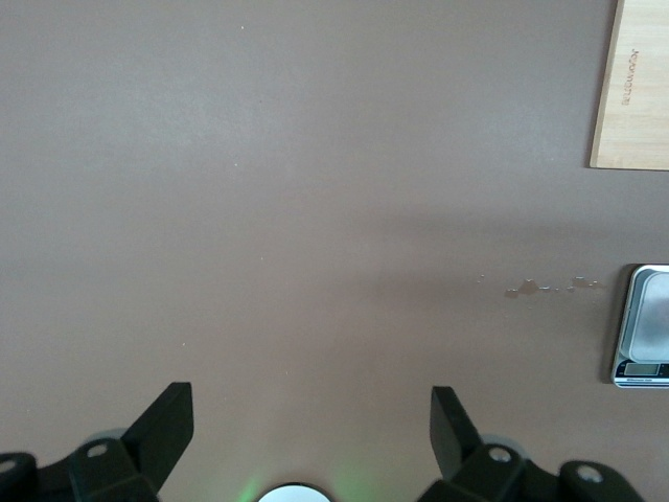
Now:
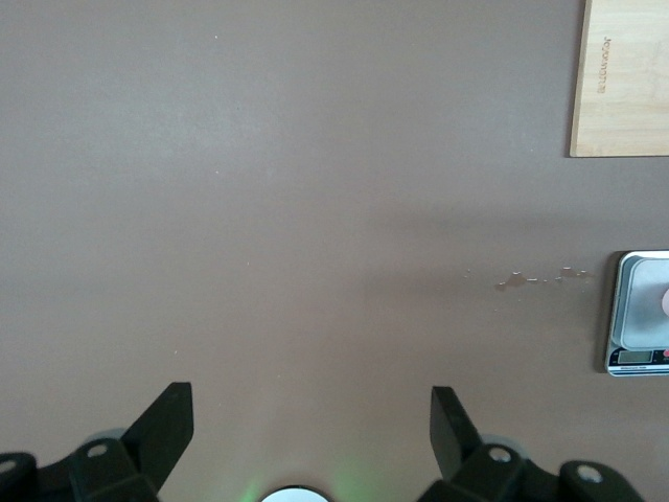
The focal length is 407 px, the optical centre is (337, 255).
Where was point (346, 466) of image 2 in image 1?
[348, 466]
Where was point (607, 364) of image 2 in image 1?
[614, 375]
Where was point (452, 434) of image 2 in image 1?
on the gripper
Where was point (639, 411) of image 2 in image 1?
[641, 423]
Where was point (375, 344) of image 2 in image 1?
[385, 345]
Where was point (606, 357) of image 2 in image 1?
[613, 368]
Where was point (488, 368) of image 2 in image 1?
[496, 374]
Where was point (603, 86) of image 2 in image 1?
[628, 98]
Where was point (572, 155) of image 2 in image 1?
[592, 165]
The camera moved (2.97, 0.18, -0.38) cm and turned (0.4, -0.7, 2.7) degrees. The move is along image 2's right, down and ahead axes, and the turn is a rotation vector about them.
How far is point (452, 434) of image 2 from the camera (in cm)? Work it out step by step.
In image 1: it moves with the camera, so can't triangulate
Estimated depth ≈ 12.1 cm
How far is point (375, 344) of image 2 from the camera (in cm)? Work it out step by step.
In image 1: (385, 345)
Lens distortion: small
Corrected for the turn = (385, 345) rotated by (-0.4, 0.7, -2.7) degrees = (394, 346)
Disparity in x = 394 - 375 = 19 px
Pixels from centre = 394 - 337 = 57 px
Depth = (focal length · move right - pixels from centre · move ahead) / disparity = (407 · 2.97 - 57 · (-0.38)) / 19 = (1208.79 - (-21.66)) / 19 = 1230.45 / 19 = 64.8 cm
